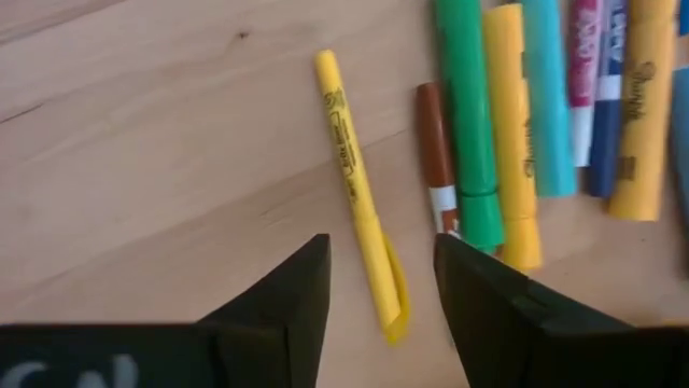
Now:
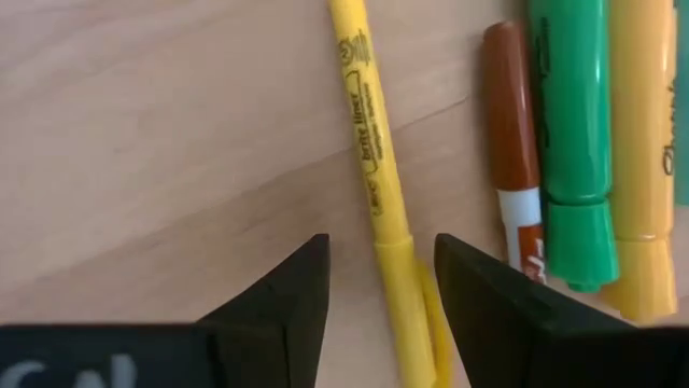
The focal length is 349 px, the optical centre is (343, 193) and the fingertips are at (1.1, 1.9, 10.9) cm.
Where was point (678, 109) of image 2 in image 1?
[533, 136]
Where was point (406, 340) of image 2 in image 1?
[379, 287]
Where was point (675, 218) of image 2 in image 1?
[537, 205]
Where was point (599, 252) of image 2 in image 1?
[492, 227]
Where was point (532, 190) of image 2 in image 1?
[450, 187]
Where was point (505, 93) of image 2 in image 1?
[429, 127]
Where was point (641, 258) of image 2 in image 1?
[518, 230]
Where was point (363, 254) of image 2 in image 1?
[346, 230]
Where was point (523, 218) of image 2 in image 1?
[445, 205]
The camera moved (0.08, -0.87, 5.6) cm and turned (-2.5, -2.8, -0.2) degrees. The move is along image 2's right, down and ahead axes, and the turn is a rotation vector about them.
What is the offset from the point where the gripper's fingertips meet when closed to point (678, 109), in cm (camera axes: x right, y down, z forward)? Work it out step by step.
Same point in image 1: (533, 136)
Lens distortion: small
Without the rotation = (533, 136) rotated by (2.5, 2.8, 0.2) degrees = (558, 119)
Shift in x = 558 − 678 = -120 px
Pixels from centre = 558 − 343 = 215 px
Depth = (focal length × move right − pixels from centre × move ahead) ÷ shift = (349 × 0.08 − 215 × 5.6) ÷ (-120) = (27.92 − 1204) ÷ (-120) = -1176.08 ÷ (-120) = 9.8 cm
Right of the camera ≈ 9.5 cm
Down from the camera ≈ -2.4 cm
From the fingertips = (right, down, depth) − fingertips = (9.5, -2.4, 9.8) − (1.1, 1.9, 10.9) = (8.4, -4.3, -1.1) cm
Would closing now pinch that exact spot? no
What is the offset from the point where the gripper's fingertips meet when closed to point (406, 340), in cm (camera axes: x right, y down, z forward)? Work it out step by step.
Same point in image 1: (379, 287)
Lens distortion: small
Without the rotation = (379, 287) rotated by (2.5, 2.8, 0.2) degrees = (396, 272)
Shift in y = 272 − 340 = -68 px
Pixels from centre = 272 − 193 = 79 px
Depth = (focal length × move down − pixels from centre × move ahead) ÷ shift = (349 × (-0.87) − 79 × 5.6) ÷ (-68) = (-303.63 − 442.4) ÷ (-68) = -746.03 ÷ (-68) = 11.0 cm
Right of the camera = (x − centre x) × depth ÷ focal length = (406 − 343) × 11.0 ÷ 349 = 2.0 cm
Down from the camera = (y − centre y) × depth ÷ focal length = (340 − 193) × 11.0 ÷ 349 = 4.6 cm
From the fingertips = (right, down, depth) − fingertips = (2.0, 4.6, 11.0) − (1.1, 1.9, 10.9) = (0.9, 2.7, 0.1) cm
Would closing now pinch that exact spot? no
